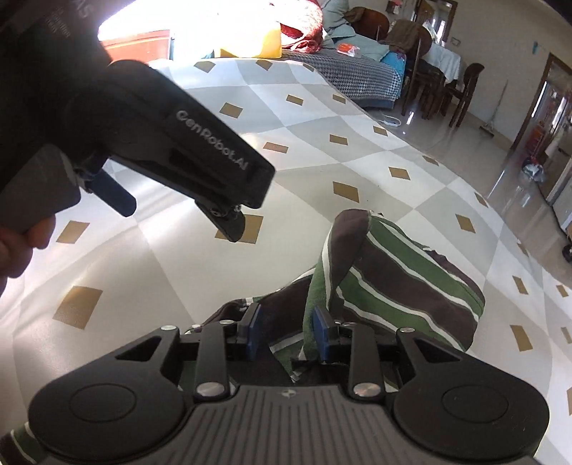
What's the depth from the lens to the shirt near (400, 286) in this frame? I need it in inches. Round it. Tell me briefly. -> The depth of the shirt near (400, 286) is 9 inches.
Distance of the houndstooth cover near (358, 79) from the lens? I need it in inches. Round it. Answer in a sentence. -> The distance from the camera to the houndstooth cover near (358, 79) is 50 inches.
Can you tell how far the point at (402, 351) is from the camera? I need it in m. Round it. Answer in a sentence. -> The z-distance from the camera to the point at (402, 351) is 0.08 metres.
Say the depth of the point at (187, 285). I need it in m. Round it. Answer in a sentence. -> The estimated depth of the point at (187, 285) from the camera is 0.23 metres.
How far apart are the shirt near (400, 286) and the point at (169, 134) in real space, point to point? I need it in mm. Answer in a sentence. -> Between the shirt near (400, 286) and the point at (169, 134), the distance is 227 millimetres.
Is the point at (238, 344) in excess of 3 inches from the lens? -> yep
